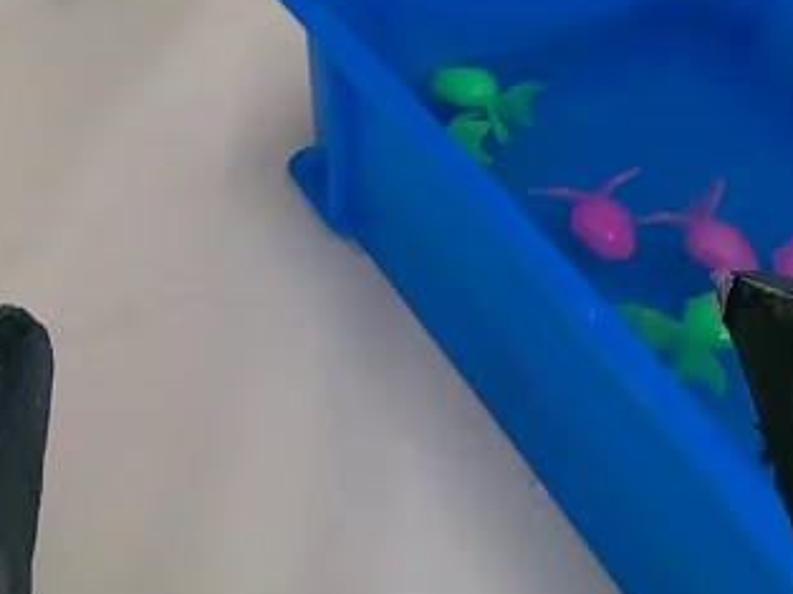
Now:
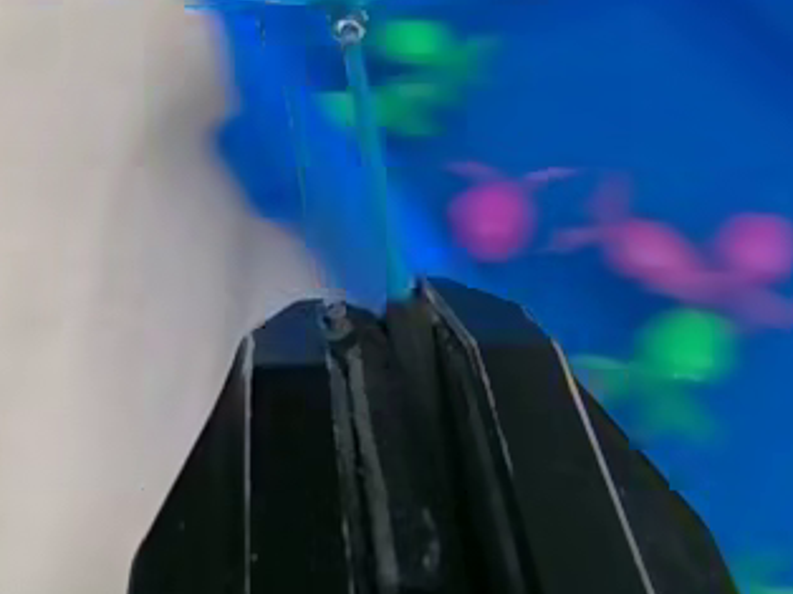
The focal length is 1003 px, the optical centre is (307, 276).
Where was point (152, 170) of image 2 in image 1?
[229, 192]
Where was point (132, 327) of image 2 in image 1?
[212, 325]
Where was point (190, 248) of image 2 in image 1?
[266, 260]
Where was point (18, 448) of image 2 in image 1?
[106, 427]
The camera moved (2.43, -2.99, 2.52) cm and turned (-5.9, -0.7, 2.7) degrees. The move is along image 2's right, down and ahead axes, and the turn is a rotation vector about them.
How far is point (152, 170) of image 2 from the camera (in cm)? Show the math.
Match in image 1: (229, 192)
Lens distortion: small
Without the rotation = (229, 192) rotated by (5.9, 0.7, -2.7) degrees = (234, 90)
Disparity in x = 234 - 152 = 82 px
Pixels from centre = 234 - 307 = -73 px
Depth = (focal length * move right - pixels from centre * move ahead) / disparity = (1003 * 2.43 - (-73) * 2.52) / 82 = (2437.29 - (-183.96)) / 82 = 2621.25 / 82 = 32.0 cm
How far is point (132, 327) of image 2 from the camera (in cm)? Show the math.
Match in image 1: (212, 325)
Lens distortion: small
Without the rotation = (212, 325) rotated by (5.9, 0.7, -2.7) degrees = (224, 226)
Disparity in y = 226 - 327 = -101 px
Pixels from centre = 226 - 276 = -50 px
Depth = (focal length * move down - pixels from centre * move ahead) / disparity = (1003 * (-2.99) - (-50) * 2.52) / (-101) = (-2998.97 - (-126)) / (-101) = -2872.97 / (-101) = 28.4 cm
